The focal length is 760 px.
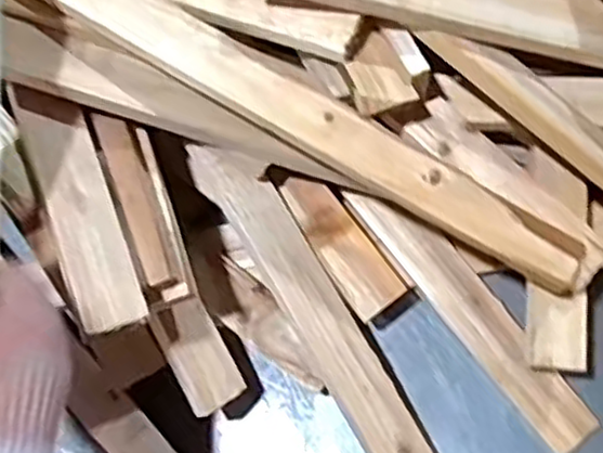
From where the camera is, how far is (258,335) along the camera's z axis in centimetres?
57.4

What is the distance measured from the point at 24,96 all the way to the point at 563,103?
36.9 cm

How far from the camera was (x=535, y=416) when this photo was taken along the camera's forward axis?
541 millimetres

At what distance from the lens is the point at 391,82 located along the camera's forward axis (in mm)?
509

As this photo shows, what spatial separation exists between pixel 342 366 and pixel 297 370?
0.04 m

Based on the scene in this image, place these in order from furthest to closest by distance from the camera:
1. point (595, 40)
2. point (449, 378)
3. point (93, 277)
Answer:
point (449, 378)
point (595, 40)
point (93, 277)

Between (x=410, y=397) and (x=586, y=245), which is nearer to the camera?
(x=586, y=245)

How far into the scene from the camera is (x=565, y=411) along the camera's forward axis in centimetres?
54.0

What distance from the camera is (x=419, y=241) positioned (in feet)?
1.90

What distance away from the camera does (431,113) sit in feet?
1.78

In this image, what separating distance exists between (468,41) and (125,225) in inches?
10.35

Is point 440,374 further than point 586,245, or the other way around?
point 440,374

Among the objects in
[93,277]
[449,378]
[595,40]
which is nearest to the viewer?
[93,277]

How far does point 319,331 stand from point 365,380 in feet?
0.16

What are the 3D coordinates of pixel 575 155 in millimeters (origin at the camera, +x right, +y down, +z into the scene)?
(191, -50, 515)

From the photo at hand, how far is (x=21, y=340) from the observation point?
0.39 metres

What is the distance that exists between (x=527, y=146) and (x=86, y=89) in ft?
1.08

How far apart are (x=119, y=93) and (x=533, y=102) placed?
0.28 m

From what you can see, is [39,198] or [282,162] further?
[282,162]

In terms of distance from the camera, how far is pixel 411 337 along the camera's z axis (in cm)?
59.1

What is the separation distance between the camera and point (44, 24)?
50.8cm

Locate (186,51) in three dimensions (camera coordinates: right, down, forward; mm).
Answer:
(-75, -114, 503)

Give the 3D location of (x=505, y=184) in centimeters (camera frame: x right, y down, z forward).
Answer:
(14.4, -3.0, 52.7)
